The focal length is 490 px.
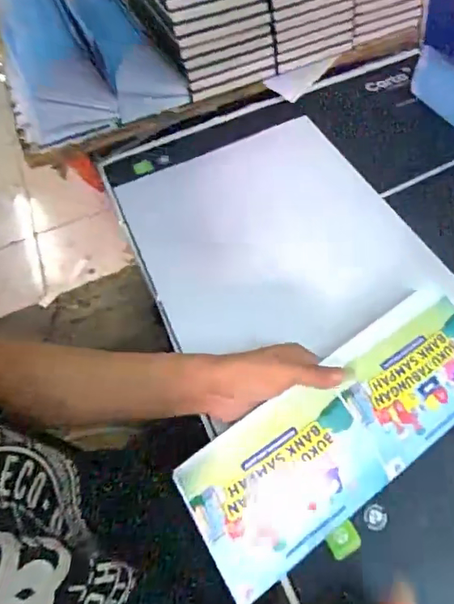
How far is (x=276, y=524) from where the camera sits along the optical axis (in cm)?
43.7

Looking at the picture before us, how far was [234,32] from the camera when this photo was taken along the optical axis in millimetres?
714

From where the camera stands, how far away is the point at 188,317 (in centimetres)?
67.8

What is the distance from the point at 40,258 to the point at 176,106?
1.446 metres

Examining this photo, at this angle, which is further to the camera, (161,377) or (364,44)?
(364,44)

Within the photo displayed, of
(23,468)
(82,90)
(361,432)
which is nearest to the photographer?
(23,468)

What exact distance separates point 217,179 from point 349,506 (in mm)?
475

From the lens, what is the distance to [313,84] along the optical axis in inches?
31.88

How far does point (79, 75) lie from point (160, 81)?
11.7 centimetres

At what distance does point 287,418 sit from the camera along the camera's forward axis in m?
0.461

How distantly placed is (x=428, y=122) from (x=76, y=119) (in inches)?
22.22

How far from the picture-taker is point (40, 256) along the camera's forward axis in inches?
82.04

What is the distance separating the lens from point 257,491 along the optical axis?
0.444 m

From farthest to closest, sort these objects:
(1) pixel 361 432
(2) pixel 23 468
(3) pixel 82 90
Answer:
1. (3) pixel 82 90
2. (1) pixel 361 432
3. (2) pixel 23 468

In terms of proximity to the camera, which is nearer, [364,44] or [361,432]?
[361,432]

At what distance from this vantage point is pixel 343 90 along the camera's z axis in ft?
2.629

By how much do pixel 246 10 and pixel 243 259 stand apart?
15.08 inches

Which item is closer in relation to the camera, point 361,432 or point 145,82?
point 361,432

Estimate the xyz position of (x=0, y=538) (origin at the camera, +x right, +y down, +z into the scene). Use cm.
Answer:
(-11.8, 12.5, 32.7)

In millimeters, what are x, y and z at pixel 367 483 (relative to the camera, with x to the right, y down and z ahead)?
(130, 158, 446)

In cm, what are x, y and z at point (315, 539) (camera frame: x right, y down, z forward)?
(8.1, 19.4, 43.7)

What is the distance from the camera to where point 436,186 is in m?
0.652

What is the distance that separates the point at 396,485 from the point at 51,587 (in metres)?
0.282
